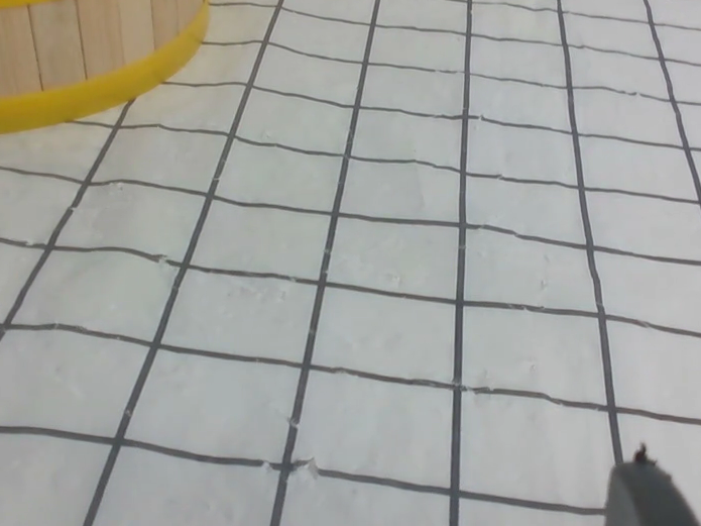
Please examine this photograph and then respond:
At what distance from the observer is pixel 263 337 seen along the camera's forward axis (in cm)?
29.5

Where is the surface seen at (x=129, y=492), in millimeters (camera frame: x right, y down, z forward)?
(-61, 63, 247)

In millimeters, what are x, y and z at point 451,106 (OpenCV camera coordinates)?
(45, -69, 410)

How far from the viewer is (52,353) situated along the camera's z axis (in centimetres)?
28.3

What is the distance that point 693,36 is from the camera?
0.478 m

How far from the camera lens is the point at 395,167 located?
0.372 meters

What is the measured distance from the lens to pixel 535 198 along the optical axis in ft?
1.191

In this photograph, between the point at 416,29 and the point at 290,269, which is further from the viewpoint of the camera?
the point at 416,29

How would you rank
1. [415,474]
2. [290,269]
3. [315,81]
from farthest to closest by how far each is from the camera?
1. [315,81]
2. [290,269]
3. [415,474]

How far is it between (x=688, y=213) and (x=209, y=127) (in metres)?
0.195

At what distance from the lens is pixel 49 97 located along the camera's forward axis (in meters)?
0.365

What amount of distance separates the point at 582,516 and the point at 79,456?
0.142 m

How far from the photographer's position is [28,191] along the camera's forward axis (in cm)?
34.1

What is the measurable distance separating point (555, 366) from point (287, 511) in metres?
0.102

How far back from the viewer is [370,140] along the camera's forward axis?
38.5 cm

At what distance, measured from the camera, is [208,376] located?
28.1cm

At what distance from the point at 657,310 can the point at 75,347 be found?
7.72 inches

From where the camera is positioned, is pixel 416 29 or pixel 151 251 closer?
pixel 151 251

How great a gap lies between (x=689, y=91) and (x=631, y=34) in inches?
2.19

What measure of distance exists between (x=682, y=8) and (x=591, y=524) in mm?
343

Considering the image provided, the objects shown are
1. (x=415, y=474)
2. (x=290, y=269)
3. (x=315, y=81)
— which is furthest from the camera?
(x=315, y=81)

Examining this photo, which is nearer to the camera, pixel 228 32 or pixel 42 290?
pixel 42 290

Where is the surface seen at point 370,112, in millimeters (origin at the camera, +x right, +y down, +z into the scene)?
(9, -65, 402)
